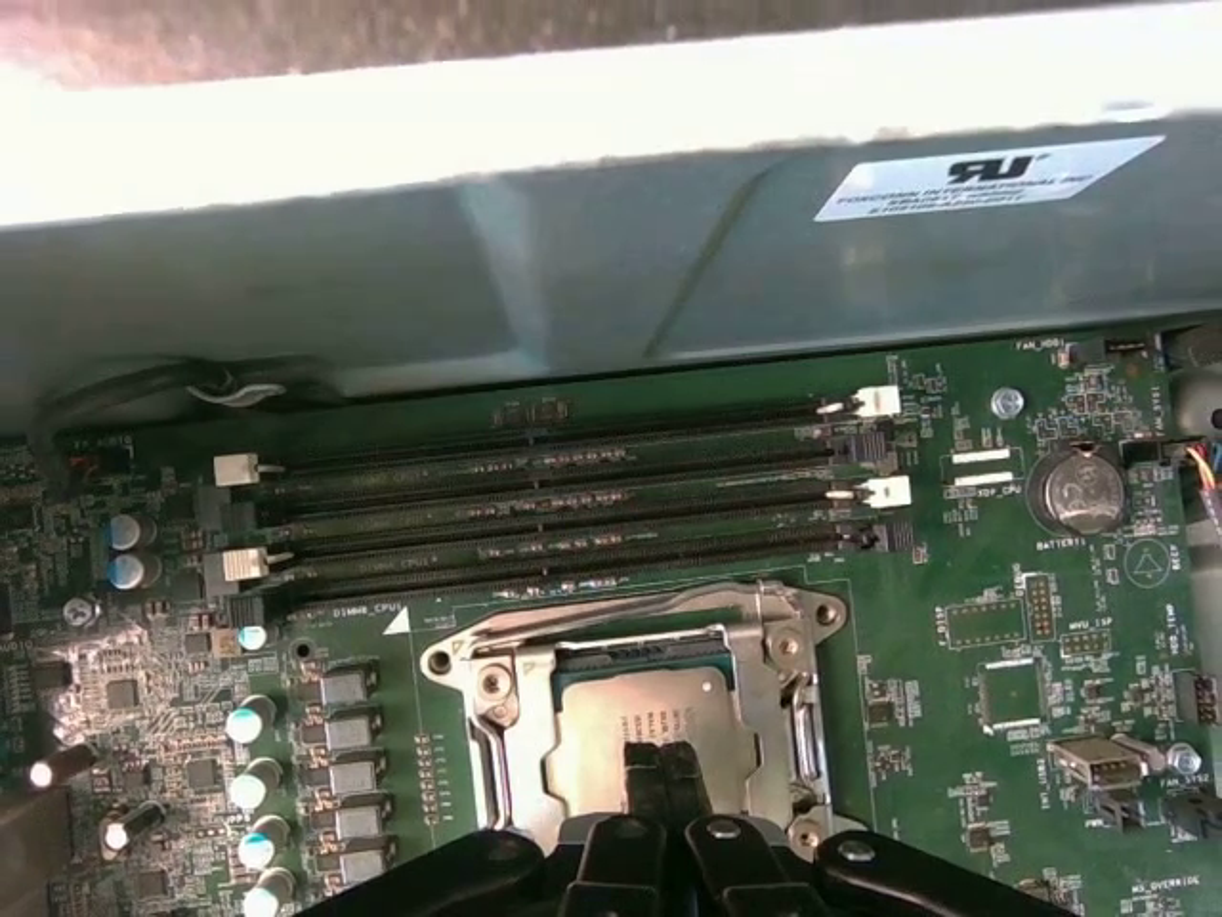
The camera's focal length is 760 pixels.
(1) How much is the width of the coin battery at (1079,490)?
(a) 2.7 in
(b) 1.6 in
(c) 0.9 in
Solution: c
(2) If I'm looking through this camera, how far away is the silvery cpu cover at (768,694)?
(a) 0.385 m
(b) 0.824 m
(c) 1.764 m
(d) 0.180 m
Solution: d
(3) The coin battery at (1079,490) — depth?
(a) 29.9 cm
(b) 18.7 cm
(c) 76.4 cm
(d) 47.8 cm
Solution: b
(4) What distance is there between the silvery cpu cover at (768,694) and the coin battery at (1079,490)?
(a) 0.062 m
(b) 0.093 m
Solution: b
